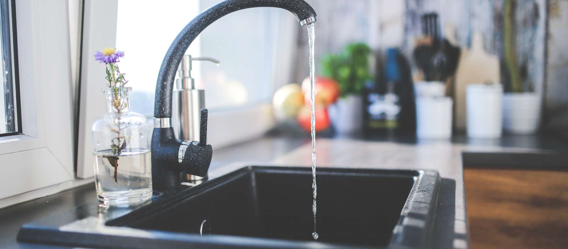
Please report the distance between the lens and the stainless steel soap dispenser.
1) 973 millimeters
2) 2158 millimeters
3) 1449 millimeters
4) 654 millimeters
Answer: 1
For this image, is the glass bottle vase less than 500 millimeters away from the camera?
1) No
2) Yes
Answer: 1
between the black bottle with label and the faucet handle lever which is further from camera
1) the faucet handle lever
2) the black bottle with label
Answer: 2
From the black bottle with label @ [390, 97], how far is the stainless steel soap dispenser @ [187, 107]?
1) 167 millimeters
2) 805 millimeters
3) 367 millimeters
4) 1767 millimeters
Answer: 2
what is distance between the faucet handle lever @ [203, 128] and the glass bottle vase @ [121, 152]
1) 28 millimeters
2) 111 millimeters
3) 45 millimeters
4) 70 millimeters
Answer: 2
